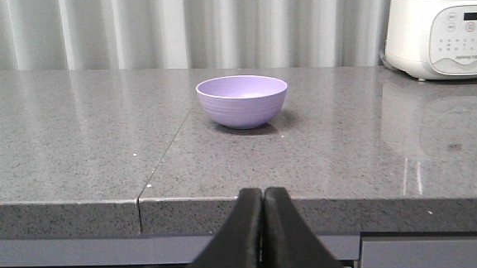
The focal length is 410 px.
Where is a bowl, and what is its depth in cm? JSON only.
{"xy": [241, 102], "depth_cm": 54.0}
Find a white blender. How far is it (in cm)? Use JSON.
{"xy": [447, 16], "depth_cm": 76.8}
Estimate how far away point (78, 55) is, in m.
1.023
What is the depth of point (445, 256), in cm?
43.8
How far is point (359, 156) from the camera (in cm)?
49.7
